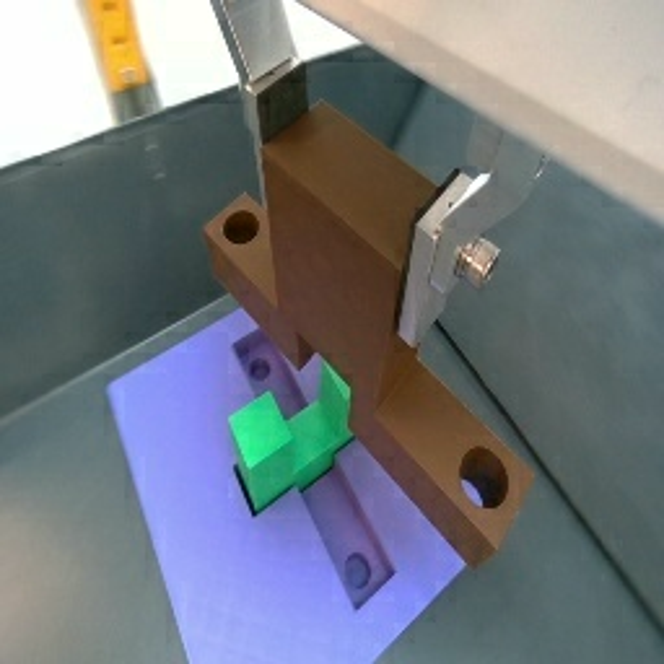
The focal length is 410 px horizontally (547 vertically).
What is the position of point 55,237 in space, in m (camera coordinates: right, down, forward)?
(-0.213, -0.056, 0.317)

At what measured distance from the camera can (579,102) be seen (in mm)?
61

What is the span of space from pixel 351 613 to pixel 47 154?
32.3 centimetres

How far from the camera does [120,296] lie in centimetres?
36.9

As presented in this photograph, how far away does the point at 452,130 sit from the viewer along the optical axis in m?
0.415

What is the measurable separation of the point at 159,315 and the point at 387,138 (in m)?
0.286

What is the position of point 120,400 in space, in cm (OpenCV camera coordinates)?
(-15.8, 4.0, 31.2)

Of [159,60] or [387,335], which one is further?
[159,60]

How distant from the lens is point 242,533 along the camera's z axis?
0.274 m

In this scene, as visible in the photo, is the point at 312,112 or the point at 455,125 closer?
the point at 312,112

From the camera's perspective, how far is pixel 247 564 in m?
0.266

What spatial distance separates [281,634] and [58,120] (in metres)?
0.366

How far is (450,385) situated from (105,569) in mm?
322

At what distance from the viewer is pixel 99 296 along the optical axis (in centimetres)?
35.8

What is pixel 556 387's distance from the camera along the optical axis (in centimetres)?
35.7

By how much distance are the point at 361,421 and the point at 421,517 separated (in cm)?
13.3

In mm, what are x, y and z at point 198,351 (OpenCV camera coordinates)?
(-105, 12, 337)

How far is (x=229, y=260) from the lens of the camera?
21.0 centimetres

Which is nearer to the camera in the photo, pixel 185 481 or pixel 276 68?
pixel 276 68

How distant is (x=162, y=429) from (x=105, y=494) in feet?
0.261

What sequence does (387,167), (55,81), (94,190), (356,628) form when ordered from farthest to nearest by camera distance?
(55,81), (94,190), (356,628), (387,167)

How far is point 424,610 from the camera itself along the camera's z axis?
1.011ft

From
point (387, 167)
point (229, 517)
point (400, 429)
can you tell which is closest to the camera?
point (387, 167)
